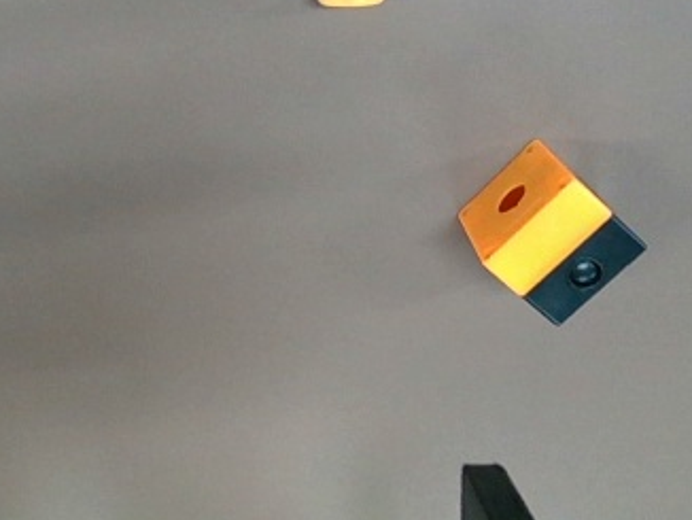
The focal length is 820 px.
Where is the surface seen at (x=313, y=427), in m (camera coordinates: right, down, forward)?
(-0.025, 0.122, 0.616)

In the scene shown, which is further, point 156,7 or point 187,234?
point 187,234

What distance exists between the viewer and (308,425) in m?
0.61

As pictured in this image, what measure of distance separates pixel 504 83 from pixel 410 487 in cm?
31.5

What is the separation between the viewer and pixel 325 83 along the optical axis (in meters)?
0.50

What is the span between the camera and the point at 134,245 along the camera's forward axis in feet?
1.77

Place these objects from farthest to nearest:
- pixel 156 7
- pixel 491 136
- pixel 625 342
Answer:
1. pixel 625 342
2. pixel 491 136
3. pixel 156 7

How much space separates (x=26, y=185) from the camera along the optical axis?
51.5cm

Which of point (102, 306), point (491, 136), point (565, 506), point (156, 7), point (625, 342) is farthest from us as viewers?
point (565, 506)

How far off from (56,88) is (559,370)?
39.5 centimetres

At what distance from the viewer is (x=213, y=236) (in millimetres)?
541

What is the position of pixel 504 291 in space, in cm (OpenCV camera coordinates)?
(10.6, 2.0, 57.5)

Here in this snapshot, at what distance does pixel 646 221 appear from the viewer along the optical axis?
0.56 metres

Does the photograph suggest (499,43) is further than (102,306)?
No

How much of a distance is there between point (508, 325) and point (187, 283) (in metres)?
0.22

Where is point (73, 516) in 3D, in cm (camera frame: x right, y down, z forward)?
(-21.1, 19.8, 63.8)

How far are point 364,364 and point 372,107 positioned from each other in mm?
188

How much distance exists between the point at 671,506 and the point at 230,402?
350 millimetres

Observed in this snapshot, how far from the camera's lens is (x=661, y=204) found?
21.82 inches

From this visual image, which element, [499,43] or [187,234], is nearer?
[499,43]

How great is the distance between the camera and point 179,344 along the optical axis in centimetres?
57.6

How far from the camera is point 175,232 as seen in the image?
53.8 centimetres

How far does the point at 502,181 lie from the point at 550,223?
0.06 m
